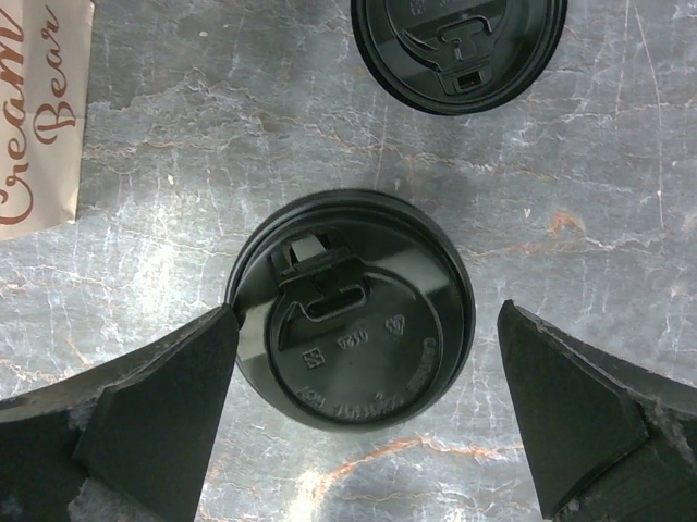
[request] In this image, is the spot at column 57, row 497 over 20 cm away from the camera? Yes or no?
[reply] no
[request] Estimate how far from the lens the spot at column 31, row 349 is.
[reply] about 27.7 cm
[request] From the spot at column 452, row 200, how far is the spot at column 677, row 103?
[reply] about 12.8 cm
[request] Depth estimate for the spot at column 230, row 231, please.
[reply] about 25.8 cm
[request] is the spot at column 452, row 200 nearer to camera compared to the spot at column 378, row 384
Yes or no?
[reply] no
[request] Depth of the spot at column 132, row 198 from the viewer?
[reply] about 25.5 cm
